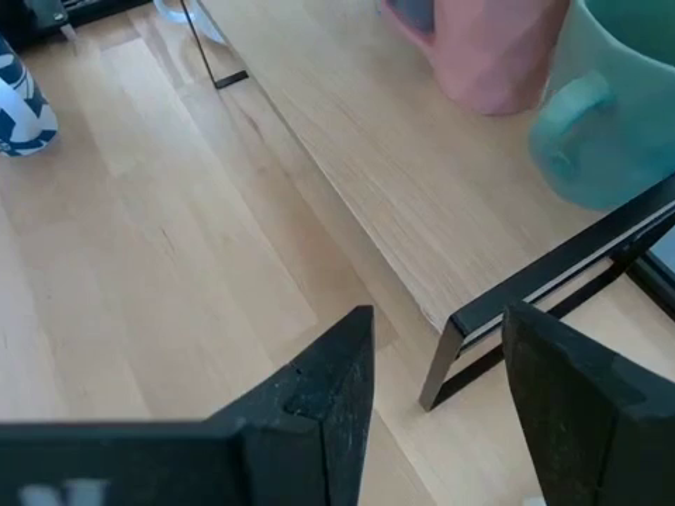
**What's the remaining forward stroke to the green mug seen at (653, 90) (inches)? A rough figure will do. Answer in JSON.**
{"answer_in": 4}

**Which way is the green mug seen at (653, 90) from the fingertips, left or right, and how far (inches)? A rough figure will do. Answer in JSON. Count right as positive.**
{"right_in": 4}

